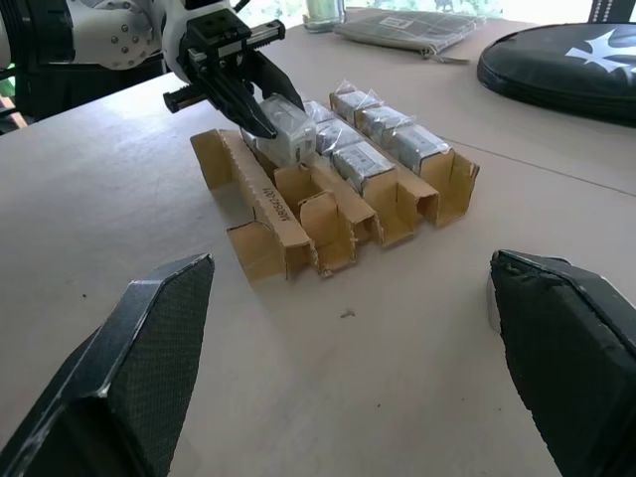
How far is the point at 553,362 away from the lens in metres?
0.073

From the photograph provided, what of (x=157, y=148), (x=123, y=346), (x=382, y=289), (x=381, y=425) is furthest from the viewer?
(x=157, y=148)

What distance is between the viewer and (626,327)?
61 mm

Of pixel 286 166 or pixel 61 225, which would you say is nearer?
pixel 286 166

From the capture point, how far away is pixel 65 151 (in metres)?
0.464

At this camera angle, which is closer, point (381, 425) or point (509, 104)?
point (381, 425)

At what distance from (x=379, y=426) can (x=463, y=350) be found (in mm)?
59

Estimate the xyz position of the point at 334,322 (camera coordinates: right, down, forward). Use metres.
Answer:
(0.012, 0.049, 0.224)

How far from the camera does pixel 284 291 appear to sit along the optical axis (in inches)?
9.71

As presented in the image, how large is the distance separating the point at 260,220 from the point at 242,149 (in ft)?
0.270

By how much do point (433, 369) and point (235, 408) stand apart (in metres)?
0.100

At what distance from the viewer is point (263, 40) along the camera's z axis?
290 millimetres

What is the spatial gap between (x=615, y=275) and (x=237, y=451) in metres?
0.221

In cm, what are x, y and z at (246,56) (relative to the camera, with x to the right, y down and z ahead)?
(-4.8, -13.4, 29.0)

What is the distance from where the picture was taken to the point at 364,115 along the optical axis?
325 millimetres

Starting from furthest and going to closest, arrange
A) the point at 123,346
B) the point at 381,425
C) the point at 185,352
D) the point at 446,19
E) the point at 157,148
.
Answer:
1. the point at 446,19
2. the point at 157,148
3. the point at 381,425
4. the point at 185,352
5. the point at 123,346

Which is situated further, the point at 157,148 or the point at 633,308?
the point at 157,148

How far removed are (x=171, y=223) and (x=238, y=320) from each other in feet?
0.426

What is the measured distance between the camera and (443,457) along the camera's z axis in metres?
0.161

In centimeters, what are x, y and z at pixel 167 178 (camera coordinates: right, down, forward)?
(-14.0, -5.6, 38.1)

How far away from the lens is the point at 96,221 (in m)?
0.341

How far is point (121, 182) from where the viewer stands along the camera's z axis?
0.388m

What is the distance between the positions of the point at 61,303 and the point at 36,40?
0.189 meters
